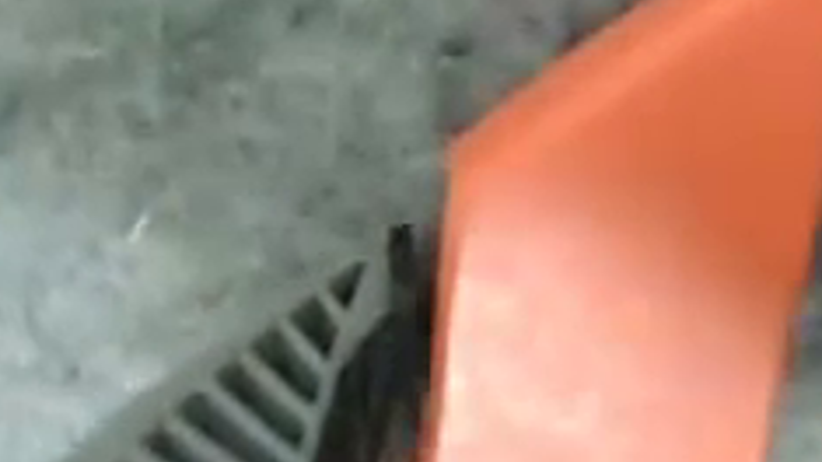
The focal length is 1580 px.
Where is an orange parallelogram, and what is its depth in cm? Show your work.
Pixel: (634, 211)
Endpoints: (442, 243), (789, 325)
Span in the image = sqrt((789 - 442)**2 + (325 - 243)**2) = 357 px
True span ~ 2.4 cm
Depth = focal length * true span / span in the image = 1580 * 2.4 / 357 = 10.6 cm
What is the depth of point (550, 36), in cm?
10.5
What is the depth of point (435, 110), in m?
0.11
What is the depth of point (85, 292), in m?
0.11
